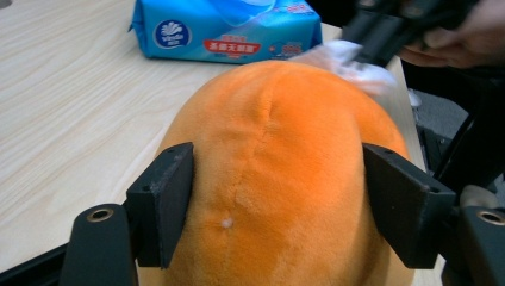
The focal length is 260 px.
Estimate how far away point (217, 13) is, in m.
0.253
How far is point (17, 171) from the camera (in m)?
0.168
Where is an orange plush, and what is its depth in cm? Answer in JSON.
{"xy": [278, 122], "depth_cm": 8.3}
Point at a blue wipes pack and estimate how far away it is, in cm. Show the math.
Position in the image: (222, 31)
Edge pixels: (135, 31), (320, 31)
Size in pixels = 320 - 135 = 185 px
Real size ≈ 19.6 cm
Depth = focal length · real size / size in pixels = 260 · 19.6 / 185 = 27.5 cm
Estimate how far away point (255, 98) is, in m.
0.091
